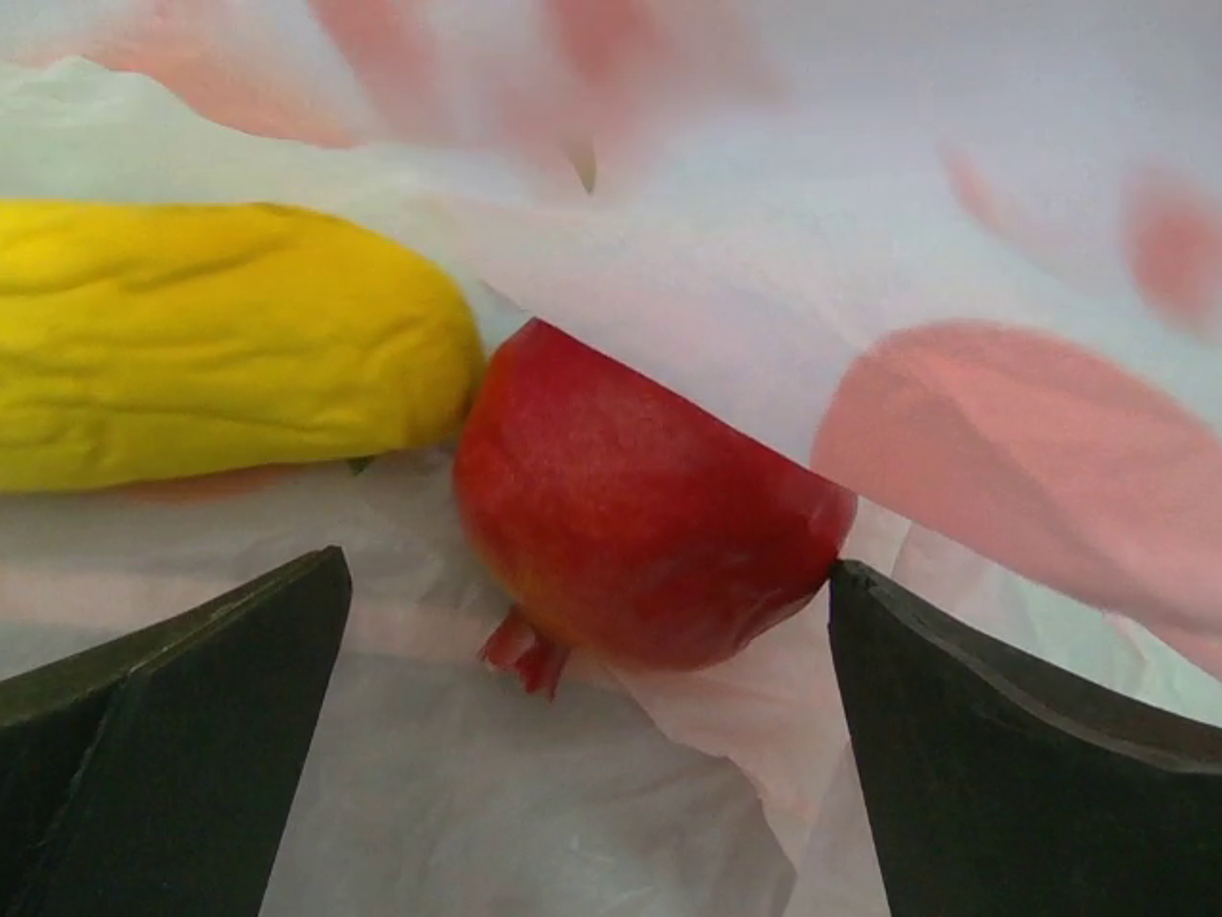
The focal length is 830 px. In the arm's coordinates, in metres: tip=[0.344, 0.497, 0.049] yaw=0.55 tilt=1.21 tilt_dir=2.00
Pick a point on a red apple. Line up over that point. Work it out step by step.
Red apple: at (631, 505)
Where the gripper would land: (580, 558)
Error right in the picture: about 0.002 m
Error up in the picture: about 0.005 m
Picture right, in the arm's axes = (cos(yaw), sin(yaw)) = (cos(0.55), sin(0.55)) = (0.853, 0.523)
Picture up, in the arm's axes = (-sin(yaw), cos(yaw)) = (-0.523, 0.853)
Move = error right * picture right + error up * picture up = 0.002 * (0.853, 0.523) + 0.005 * (-0.523, 0.853) = (-0.001, 0.005) m
Target = tip + move = (0.344, 0.497) + (-0.001, 0.005) = (0.343, 0.502) m
Length of the move = sqrt((-0.001)^2 + 0.005^2) = 0.005 m
Already lined up (within 0.02 m)? 0.005 < 0.02, so yes
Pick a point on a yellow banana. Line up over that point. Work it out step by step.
Yellow banana: at (115, 346)
Where the gripper would land: (580, 558)
Error right in the picture: about -0.079 m
Error up in the picture: about 0.028 m
Picture right, in the arm's axes = (cos(yaw), sin(yaw)) = (cos(0.55), sin(0.55)) = (0.853, 0.523)
Picture up, in the arm's axes = (-sin(yaw), cos(yaw)) = (-0.523, 0.853)
Move = error right * picture right + error up * picture up = -0.079 * (0.853, 0.523) + 0.028 * (-0.523, 0.853) = (-0.082, -0.017) m
Target = tip + move = (0.344, 0.497) + (-0.082, -0.017) = (0.262, 0.480) m
Length of the move = sqrt((-0.082)^2 + (-0.017)^2) = 0.084 m
Already lined up (within 0.02 m)? 0.084 >= 0.02, so no
